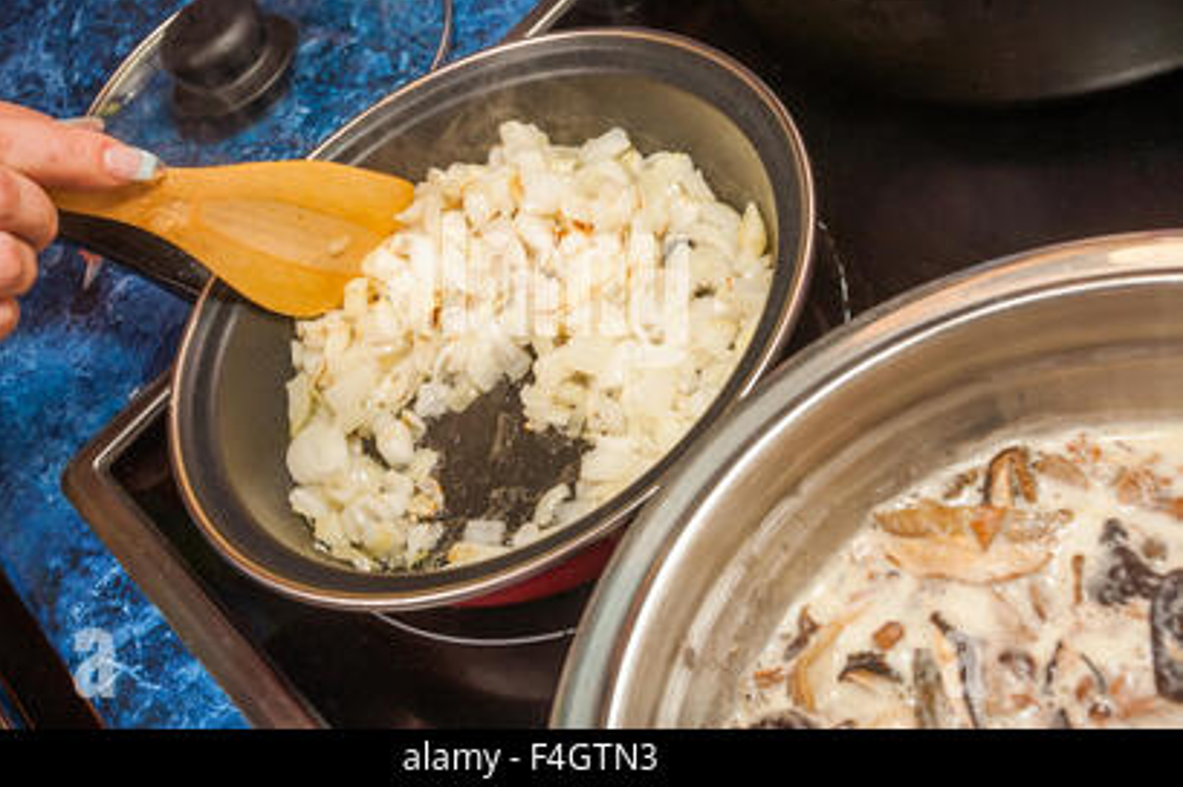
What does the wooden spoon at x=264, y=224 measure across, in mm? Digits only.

51

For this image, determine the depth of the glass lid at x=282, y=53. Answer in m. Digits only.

0.681

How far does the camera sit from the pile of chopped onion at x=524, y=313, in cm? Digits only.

57.1

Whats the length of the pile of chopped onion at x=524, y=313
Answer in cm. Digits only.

20.0

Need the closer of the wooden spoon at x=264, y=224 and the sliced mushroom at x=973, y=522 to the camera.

sliced mushroom

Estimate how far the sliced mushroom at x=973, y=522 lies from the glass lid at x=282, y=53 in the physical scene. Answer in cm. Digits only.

38.9

